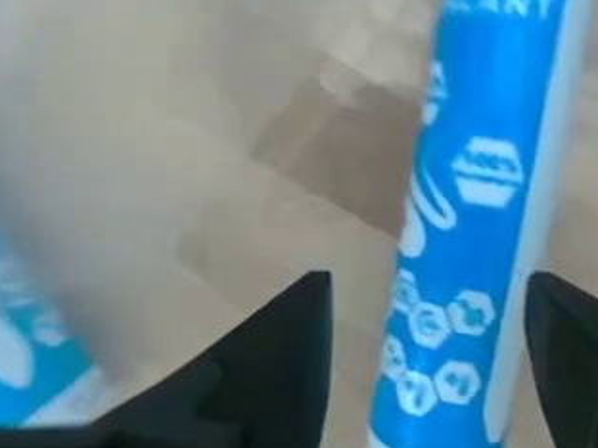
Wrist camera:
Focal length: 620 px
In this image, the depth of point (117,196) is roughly 26.5 centimetres.
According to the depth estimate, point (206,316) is 26.8 centimetres from the camera.
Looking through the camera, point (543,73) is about 17.9 centimetres away.
